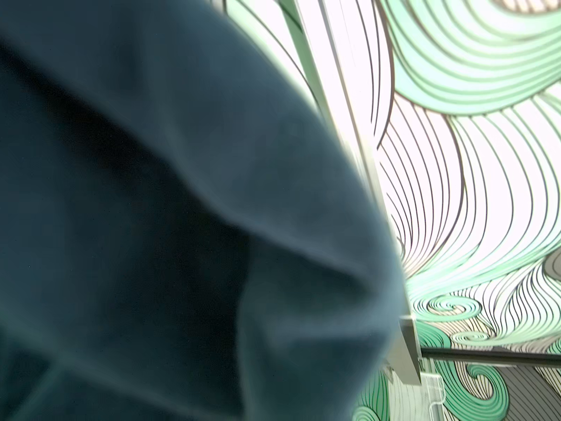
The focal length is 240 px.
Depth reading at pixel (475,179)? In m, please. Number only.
0.268
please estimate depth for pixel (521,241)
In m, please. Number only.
0.326
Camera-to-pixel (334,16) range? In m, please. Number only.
0.175
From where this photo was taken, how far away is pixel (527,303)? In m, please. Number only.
0.447
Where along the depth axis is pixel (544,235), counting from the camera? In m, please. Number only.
0.309
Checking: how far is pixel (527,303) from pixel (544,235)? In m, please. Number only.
0.240
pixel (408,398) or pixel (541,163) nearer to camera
pixel (541,163)
